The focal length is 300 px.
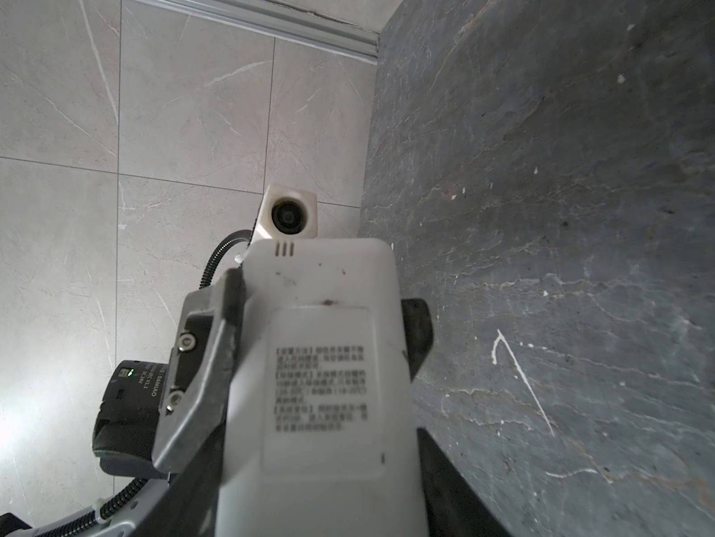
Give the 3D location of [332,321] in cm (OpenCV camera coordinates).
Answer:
(-0.8, 1.4, 8.5)

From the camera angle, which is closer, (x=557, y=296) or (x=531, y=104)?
(x=557, y=296)

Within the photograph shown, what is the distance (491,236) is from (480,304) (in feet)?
0.17

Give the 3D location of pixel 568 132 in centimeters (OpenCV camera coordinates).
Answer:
(13.1, -8.0, 20.5)

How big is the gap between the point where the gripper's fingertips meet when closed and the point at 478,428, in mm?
206

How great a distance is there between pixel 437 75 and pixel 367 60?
0.31m

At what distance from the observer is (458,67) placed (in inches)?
12.35

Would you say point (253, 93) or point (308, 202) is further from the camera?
point (253, 93)

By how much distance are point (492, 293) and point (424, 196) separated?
0.14 m

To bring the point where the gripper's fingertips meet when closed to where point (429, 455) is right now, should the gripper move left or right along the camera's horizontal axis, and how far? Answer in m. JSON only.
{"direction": "right", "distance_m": 0.030}

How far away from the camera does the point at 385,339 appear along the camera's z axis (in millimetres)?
86

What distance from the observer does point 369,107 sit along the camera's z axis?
2.025 ft

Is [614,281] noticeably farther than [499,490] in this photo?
No

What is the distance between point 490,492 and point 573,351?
15.7 centimetres

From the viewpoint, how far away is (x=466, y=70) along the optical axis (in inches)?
11.83

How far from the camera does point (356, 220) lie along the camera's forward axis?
0.64 metres

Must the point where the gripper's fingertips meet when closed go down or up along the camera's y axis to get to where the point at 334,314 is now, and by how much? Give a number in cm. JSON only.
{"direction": "up", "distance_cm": 3.8}

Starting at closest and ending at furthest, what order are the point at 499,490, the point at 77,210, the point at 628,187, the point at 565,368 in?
1. the point at 628,187
2. the point at 565,368
3. the point at 499,490
4. the point at 77,210

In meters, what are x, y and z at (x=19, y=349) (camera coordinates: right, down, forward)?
(-0.599, 0.134, 0.466)

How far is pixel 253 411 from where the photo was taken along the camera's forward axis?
0.07m

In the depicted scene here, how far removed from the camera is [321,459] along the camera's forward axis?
73mm

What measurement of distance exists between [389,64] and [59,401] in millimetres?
802

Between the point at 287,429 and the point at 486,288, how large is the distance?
22.1cm

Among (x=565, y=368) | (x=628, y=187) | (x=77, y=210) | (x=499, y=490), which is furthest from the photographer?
(x=77, y=210)

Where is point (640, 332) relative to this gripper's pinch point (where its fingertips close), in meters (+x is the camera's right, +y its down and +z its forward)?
(0.149, -0.021, 0.071)

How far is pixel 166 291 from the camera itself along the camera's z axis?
1.747 feet

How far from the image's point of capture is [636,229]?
169 mm
